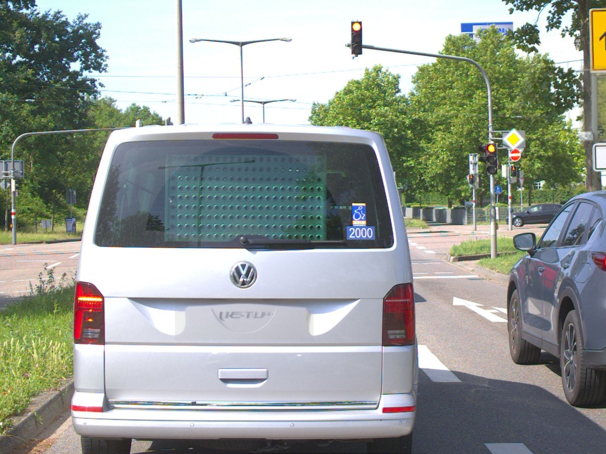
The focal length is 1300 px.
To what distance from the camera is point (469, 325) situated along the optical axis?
55.3 ft

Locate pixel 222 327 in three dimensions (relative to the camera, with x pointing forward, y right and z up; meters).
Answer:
(6.59, -0.41, -0.51)

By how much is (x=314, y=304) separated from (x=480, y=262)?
28.1m

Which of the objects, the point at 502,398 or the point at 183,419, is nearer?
the point at 183,419

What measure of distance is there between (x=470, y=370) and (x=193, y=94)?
20.5 m

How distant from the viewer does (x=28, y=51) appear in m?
77.6

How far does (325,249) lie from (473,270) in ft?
81.7

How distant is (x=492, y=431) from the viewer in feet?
28.9

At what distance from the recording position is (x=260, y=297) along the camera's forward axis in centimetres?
668

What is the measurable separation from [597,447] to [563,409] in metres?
1.71

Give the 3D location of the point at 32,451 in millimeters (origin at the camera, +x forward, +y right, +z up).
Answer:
(7907, -1643, -1357)

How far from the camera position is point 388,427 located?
6.44 meters

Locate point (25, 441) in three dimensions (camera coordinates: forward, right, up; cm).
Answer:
(787, -168, -129)

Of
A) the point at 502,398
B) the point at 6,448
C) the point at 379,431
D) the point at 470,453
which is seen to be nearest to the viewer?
the point at 379,431

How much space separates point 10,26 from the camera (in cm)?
7884

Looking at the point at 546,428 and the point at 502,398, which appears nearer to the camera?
the point at 546,428

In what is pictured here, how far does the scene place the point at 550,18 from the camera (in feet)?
90.0

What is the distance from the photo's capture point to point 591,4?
26.9 meters

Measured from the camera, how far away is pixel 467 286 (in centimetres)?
2524

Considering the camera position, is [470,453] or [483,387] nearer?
[470,453]

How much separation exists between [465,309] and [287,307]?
12919 millimetres

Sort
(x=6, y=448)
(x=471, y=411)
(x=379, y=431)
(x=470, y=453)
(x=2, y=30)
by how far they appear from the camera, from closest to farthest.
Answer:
(x=379, y=431) → (x=6, y=448) → (x=470, y=453) → (x=471, y=411) → (x=2, y=30)

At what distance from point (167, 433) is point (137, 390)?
26cm
